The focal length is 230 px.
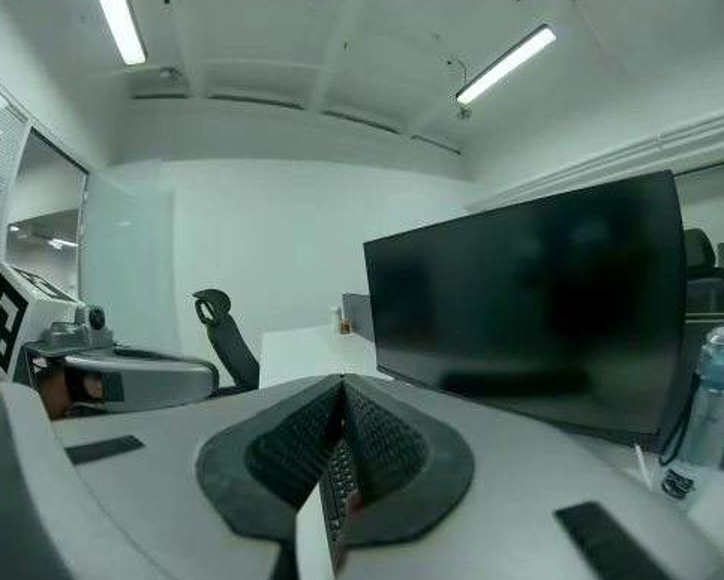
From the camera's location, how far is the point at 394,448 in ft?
0.23

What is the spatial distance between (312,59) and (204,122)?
1.50 metres

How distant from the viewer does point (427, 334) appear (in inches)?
18.92

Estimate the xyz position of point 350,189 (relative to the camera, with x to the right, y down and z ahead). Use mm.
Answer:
(-139, -1254, 2641)

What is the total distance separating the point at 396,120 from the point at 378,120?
1.170 feet

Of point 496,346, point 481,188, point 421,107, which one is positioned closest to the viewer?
point 496,346

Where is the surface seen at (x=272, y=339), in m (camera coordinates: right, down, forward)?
(-0.596, 0.340, 1.436)

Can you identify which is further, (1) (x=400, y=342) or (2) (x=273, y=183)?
(2) (x=273, y=183)

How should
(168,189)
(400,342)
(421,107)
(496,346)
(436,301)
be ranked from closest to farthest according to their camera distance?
(496,346) → (436,301) → (400,342) → (168,189) → (421,107)

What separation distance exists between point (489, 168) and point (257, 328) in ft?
13.51

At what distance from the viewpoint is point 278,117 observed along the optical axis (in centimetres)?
229.6

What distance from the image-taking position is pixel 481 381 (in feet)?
1.29

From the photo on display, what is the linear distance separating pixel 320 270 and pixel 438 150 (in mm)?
3007

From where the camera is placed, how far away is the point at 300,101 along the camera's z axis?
246.4cm

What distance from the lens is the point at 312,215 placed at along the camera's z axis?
95.57 inches

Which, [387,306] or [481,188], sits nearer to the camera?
[387,306]

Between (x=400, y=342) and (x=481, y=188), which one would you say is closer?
(x=400, y=342)

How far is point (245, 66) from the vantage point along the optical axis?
1.72 meters

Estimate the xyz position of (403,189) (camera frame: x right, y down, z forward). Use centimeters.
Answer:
(61.3, -141.0, 298.7)

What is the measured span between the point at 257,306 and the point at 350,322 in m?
1.16

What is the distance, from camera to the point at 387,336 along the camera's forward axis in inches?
23.08

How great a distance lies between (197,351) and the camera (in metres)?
1.87

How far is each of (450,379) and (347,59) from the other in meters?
3.16
